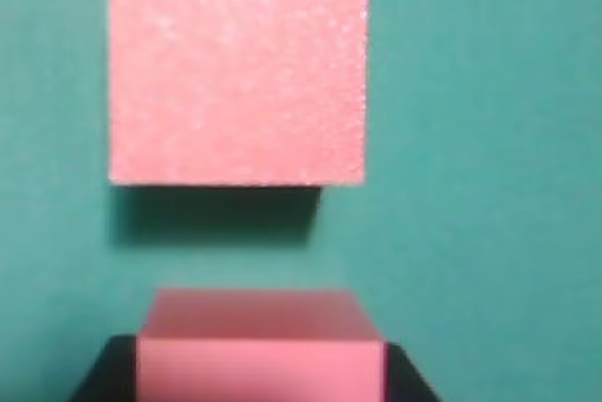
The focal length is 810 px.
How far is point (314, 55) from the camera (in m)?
0.095
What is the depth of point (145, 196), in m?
0.124
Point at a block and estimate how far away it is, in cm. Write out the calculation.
Position in the image: (237, 17)
Edges: (110, 53), (365, 53)
Size in pixels = 365 - 110 = 255 px
Actual size ≈ 3.0 cm
Distance = focal length * actual size / size in pixels = 810 * 3.0 / 255 = 9.5 cm
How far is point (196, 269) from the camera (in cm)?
12.5
